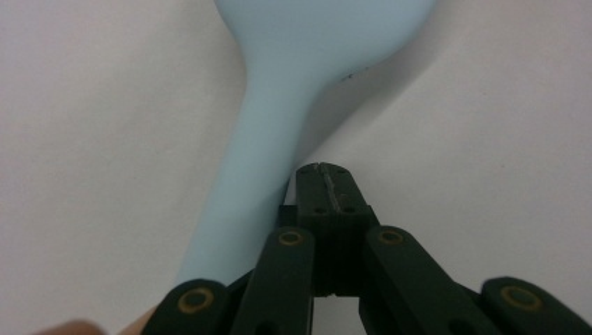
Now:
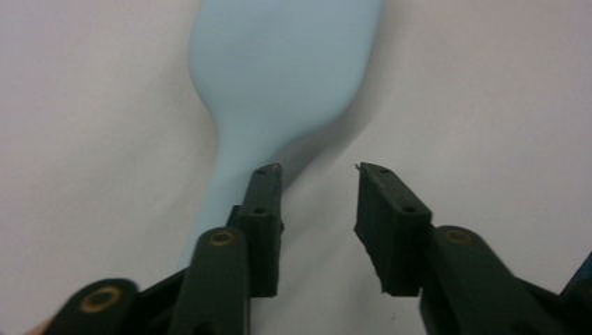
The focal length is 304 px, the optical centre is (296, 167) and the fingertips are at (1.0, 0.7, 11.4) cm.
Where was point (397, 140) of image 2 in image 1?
[463, 90]
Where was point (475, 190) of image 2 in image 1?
[556, 158]
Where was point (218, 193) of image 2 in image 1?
[245, 147]
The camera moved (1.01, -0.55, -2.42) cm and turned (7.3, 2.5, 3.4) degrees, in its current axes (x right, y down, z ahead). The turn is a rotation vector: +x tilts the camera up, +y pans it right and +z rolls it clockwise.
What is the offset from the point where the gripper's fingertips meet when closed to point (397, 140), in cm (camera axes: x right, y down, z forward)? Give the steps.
Same point in image 1: (463, 90)
Lens distortion: small
With the camera's turn undone = (463, 90) rotated by (-7.3, -2.5, -3.4) degrees = (439, 123)
Shift in x = 439 - 397 = 42 px
Pixels from centre = 439 - 296 = 143 px
Depth = (focal length · move right - pixels from centre · move ahead) / shift = (304 · 1.01 - 143 · (-2.42)) / 42 = (307.04 - (-346.06)) / 42 = 653.1 / 42 = 15.6 cm
Right of the camera = (x - centre x) · depth / focal length = (397 - 296) · 15.6 / 304 = 5.2 cm
Down from the camera = (y - centre y) · depth / focal length = (140 - 167) · 15.6 / 304 = -1.4 cm
From the fingertips = (right, down, depth) - fingertips = (5.2, -1.4, 15.6) - (1.0, 0.7, 11.4) = (4.2, -2.1, 4.2) cm
Between the fingers? no
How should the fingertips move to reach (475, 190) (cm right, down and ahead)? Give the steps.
Same point in image 1: (556, 158)
Lens distortion: small
With the camera's turn undone = (556, 158) rotated by (-7.3, -2.5, -3.4) degrees = (534, 182)
Shift in x = 534 - 475 = 59 px
Pixels from centre = 534 - 296 = 238 px
Depth = (focal length · move right - pixels from centre · move ahead) / shift = (304 · 1.01 - 238 · (-2.42)) / 59 = (307.04 - (-575.96)) / 59 = 883 / 59 = 15.0 cm
Right of the camera = (x - centre x) · depth / focal length = (475 - 296) · 15.0 / 304 = 8.8 cm
Down from the camera = (y - centre y) · depth / focal length = (190 - 167) · 15.0 / 304 = 1.1 cm
From the fingertips = (right, down, depth) - fingertips = (8.8, 1.1, 15.0) - (1.0, 0.7, 11.4) = (7.8, 0.4, 3.6) cm
Between the fingers? no
